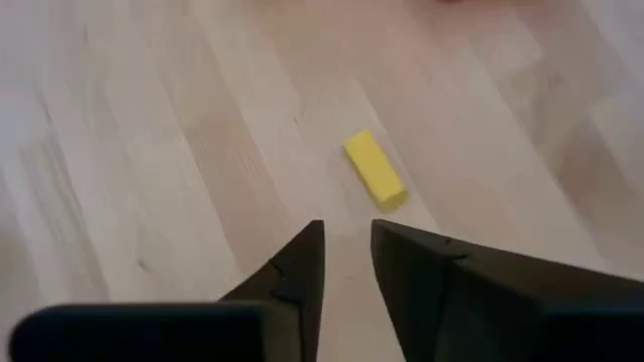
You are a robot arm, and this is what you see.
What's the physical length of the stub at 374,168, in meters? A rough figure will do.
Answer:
0.06 m
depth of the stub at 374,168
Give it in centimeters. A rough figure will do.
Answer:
23 cm
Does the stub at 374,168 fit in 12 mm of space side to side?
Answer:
no
